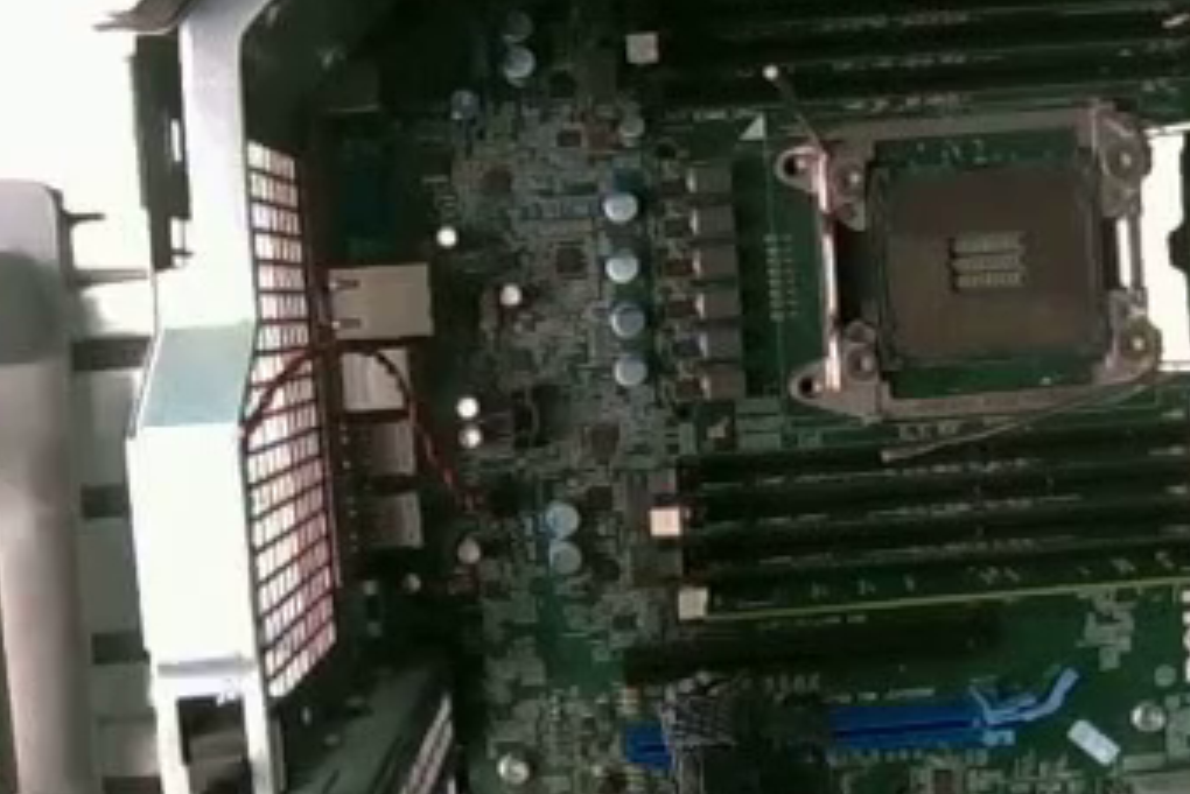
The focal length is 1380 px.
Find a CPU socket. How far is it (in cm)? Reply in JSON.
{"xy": [974, 236], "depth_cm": 35.1}
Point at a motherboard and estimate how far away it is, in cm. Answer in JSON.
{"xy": [936, 369], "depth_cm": 35.3}
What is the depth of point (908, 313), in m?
0.35
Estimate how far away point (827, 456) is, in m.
0.35
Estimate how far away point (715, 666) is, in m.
0.35
